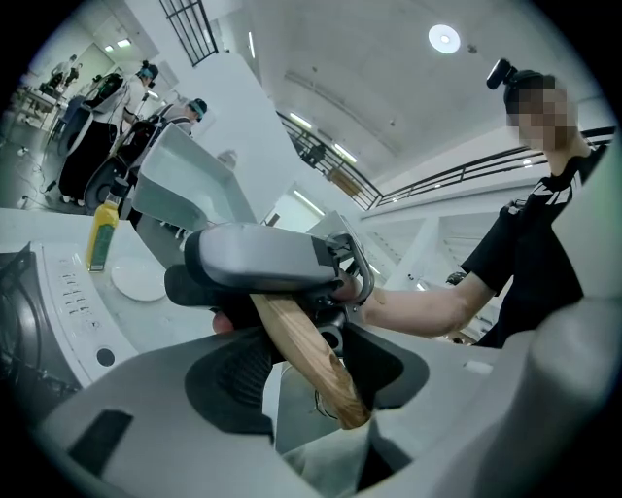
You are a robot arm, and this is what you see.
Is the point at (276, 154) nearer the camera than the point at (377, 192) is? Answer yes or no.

Yes

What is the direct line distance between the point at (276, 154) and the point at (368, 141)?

5.10 meters

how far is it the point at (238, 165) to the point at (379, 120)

5.22 meters

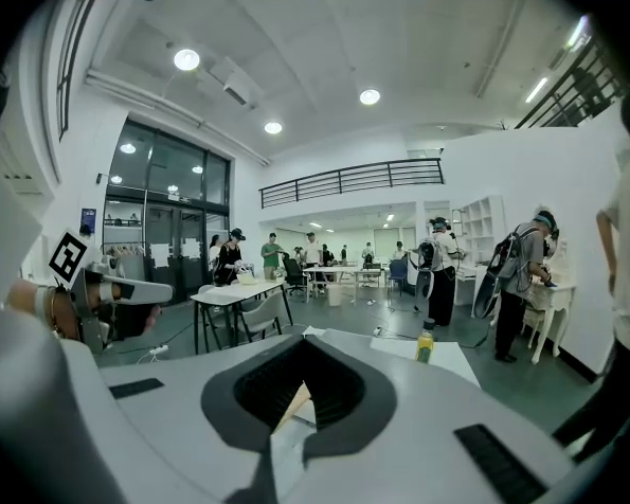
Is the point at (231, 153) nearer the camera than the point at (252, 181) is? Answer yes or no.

Yes

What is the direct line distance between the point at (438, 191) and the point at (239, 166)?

6.60 meters

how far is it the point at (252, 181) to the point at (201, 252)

3.42 meters

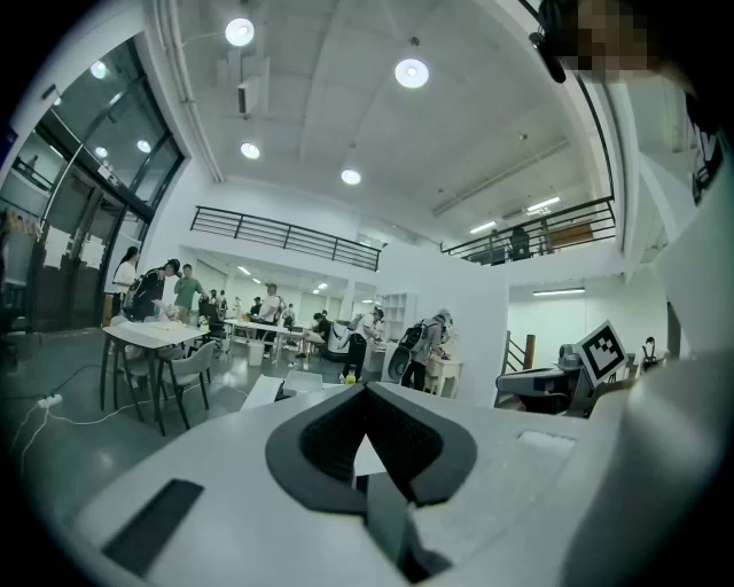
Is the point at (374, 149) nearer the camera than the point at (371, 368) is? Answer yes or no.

No

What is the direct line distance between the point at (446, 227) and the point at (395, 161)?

4.10 meters

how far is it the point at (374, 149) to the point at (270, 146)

3.38 meters

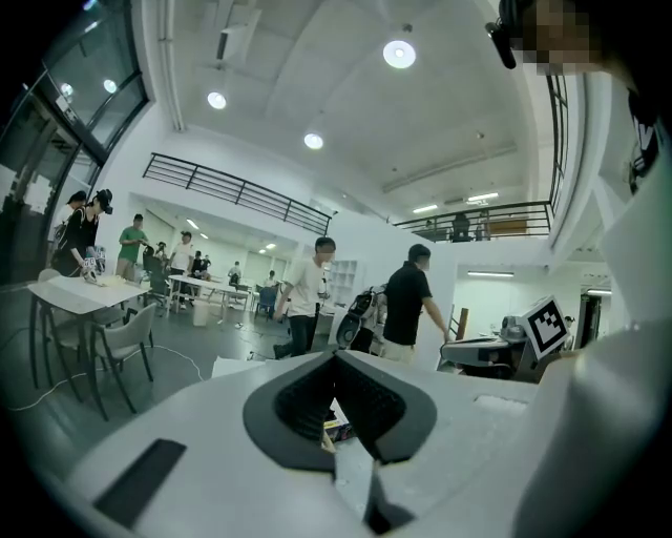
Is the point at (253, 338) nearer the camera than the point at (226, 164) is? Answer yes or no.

Yes

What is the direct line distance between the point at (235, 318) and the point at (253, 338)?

1.16 meters

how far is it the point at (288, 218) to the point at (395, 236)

3.63 meters

